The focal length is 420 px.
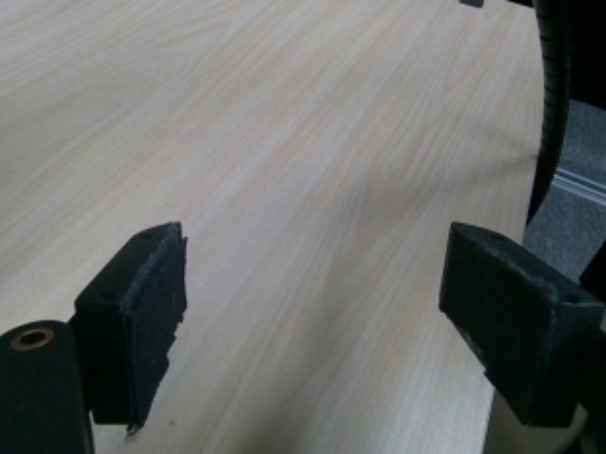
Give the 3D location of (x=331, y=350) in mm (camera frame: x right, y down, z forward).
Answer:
(11, 49, 167)

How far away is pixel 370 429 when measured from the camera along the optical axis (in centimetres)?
15.0

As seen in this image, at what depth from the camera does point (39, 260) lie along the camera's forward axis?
0.172 meters

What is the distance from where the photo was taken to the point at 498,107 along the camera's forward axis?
11.52 inches

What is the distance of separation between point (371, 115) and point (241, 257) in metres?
0.135

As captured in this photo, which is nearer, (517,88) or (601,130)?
(517,88)

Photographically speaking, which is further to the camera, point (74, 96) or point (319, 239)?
point (74, 96)

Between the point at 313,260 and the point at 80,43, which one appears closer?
the point at 313,260

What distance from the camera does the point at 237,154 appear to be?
0.752 ft

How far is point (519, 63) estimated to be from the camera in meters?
0.337

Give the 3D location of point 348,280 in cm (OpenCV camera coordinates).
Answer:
(2.0, 2.4, 18.8)

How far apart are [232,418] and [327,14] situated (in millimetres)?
318

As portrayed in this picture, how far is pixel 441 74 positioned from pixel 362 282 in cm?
19.6

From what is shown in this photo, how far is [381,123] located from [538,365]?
0.688 ft

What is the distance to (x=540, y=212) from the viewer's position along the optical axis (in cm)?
117.9

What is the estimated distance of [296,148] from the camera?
239mm

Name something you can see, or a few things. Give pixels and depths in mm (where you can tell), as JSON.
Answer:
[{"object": "black cable", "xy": [552, 99]}, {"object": "worktop", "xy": [255, 138], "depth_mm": 239}]

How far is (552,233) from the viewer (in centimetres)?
113.7
